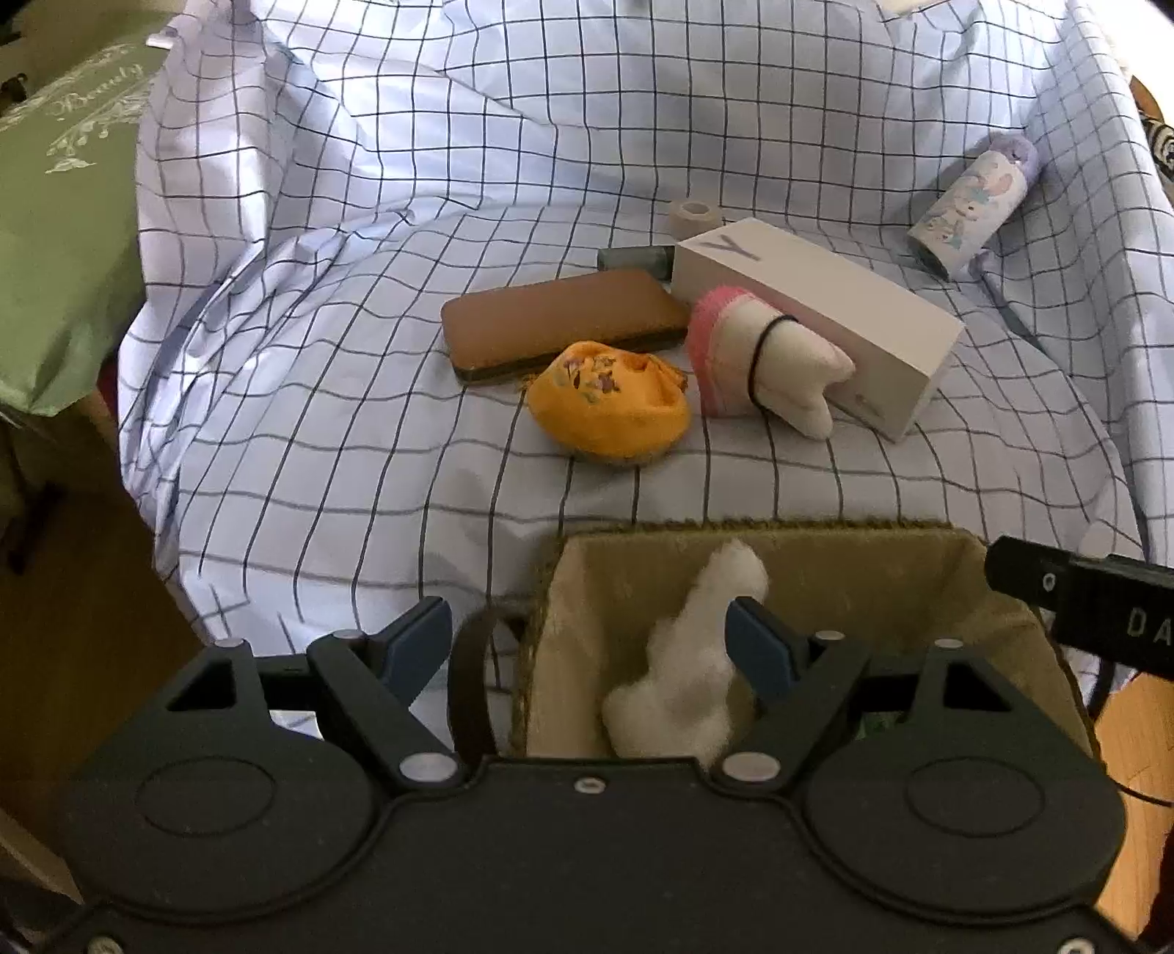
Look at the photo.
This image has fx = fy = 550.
The estimated length of the yellow pouch is 7.8 cm.
Between the white fluffy toy at pixel 674,713 and the yellow pouch, the greater distance from the camera belongs to the yellow pouch.
From the yellow pouch at pixel 617,405 to the white fluffy toy at pixel 674,713 it is 13.4 cm.
